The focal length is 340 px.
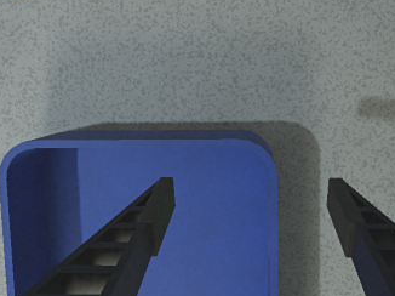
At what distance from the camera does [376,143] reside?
0.308m

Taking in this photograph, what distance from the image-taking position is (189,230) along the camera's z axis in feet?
1.164

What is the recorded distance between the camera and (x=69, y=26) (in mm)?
337

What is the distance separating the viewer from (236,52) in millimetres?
314

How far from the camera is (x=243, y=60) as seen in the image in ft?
1.033

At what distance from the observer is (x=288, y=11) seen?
11.72 inches

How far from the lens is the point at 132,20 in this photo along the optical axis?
32.5 cm

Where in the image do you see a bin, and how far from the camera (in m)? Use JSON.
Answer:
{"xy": [195, 268], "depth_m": 0.362}

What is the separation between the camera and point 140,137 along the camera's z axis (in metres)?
0.301

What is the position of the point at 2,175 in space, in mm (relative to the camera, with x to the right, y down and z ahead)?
(-162, 20, 317)

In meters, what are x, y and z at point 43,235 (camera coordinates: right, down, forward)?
(-0.149, 0.083, 0.373)
